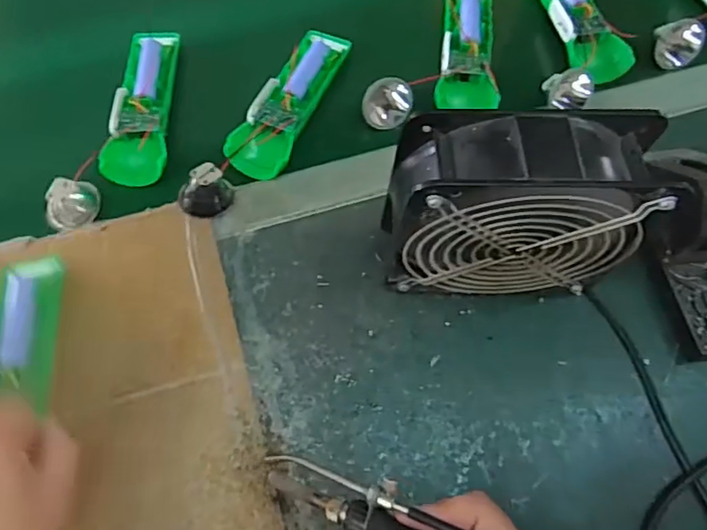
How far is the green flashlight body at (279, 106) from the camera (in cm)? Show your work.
Endpoints: (322, 32), (243, 175)
Real size ≈ 14.5 cm
Apparent size = √((322 − 243)² + (175 − 32)²) = 163 px
Focal length ≈ 590 px
Depth = focal length × real size ÷ apparent size = 590 × 14.5 ÷ 163 = 52.5 cm
